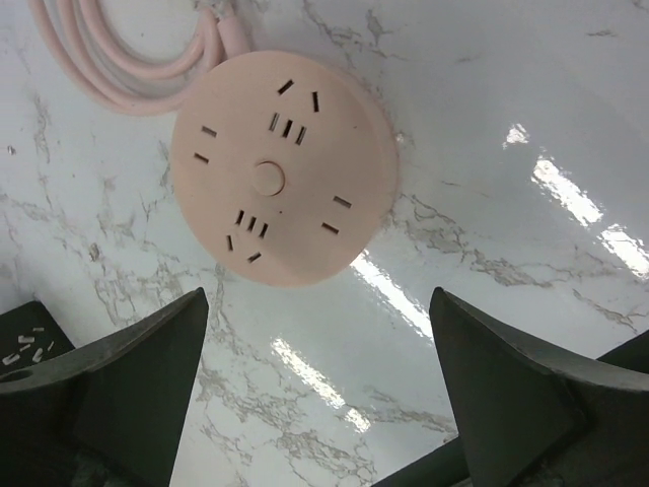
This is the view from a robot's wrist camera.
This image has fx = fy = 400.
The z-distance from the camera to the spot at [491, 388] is 9.6 centimeters.
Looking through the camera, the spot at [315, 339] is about 22.1 centimeters away.
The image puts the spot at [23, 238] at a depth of 27.5 centimeters.
